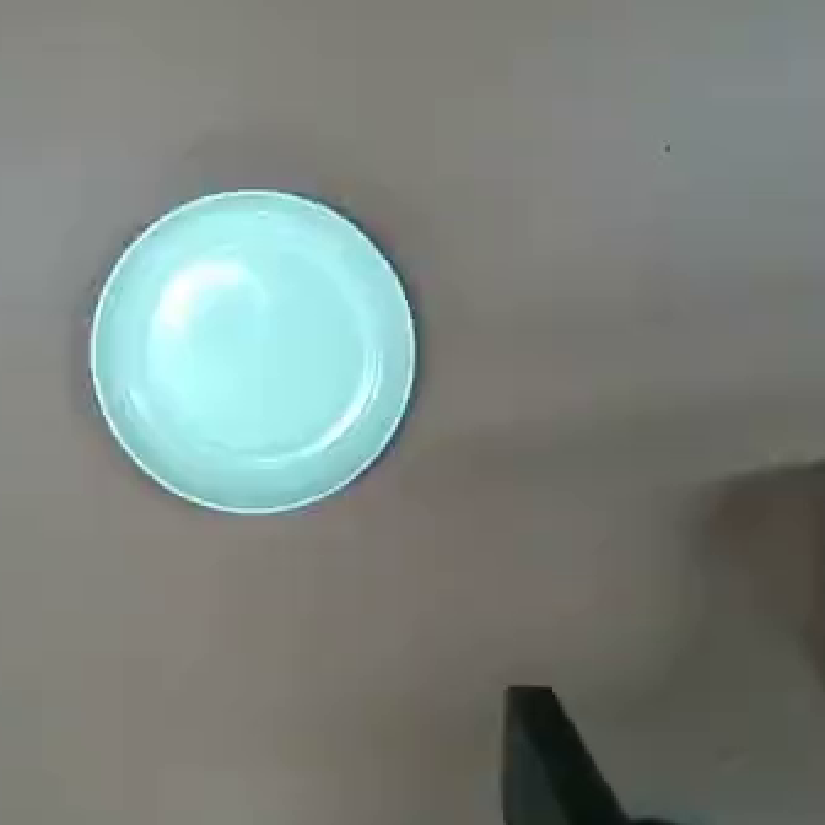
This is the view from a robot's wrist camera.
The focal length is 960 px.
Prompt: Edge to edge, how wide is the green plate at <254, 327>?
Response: Best guess: 20.0 centimeters.

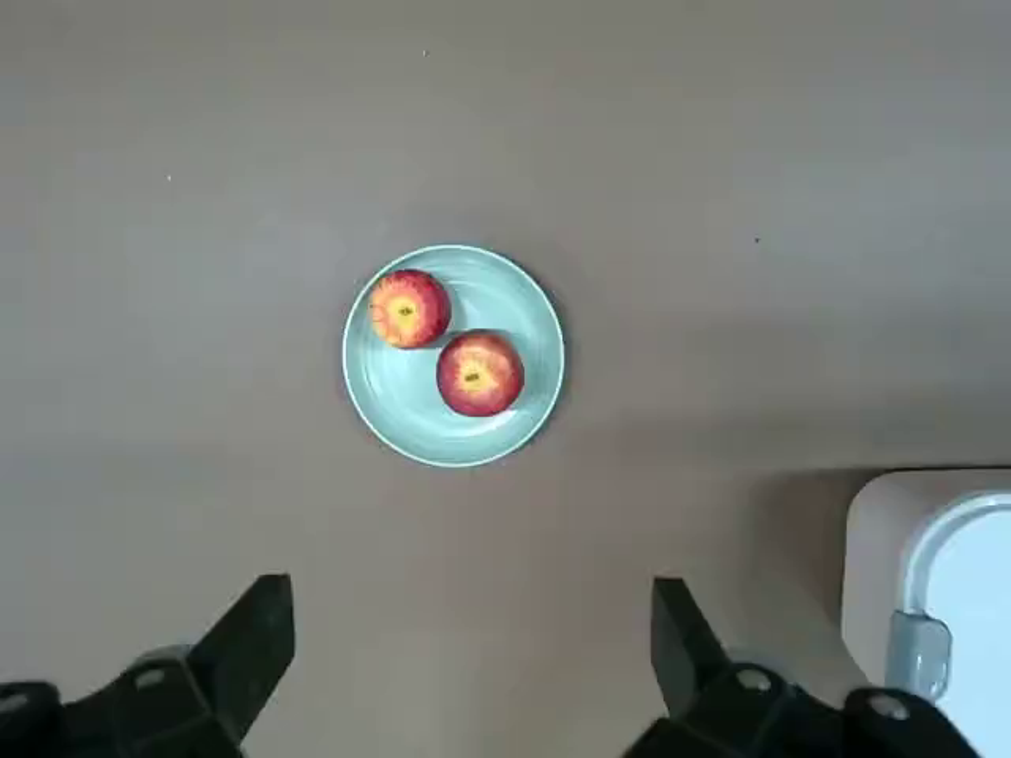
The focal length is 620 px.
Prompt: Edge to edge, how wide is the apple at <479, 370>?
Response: Best guess: 7.3 centimeters.

